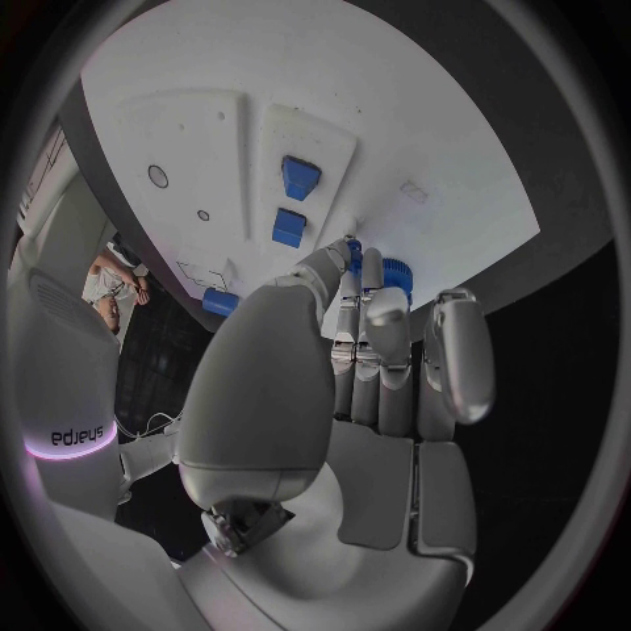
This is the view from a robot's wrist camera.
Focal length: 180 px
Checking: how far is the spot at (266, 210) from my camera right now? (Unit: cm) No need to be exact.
About 12 centimetres.
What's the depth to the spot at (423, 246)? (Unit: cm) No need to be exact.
That's 13 centimetres.
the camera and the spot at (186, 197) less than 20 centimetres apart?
Yes
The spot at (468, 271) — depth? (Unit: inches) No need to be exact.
Maybe 5 inches.
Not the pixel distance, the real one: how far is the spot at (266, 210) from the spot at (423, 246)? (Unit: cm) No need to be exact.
13 centimetres or so.
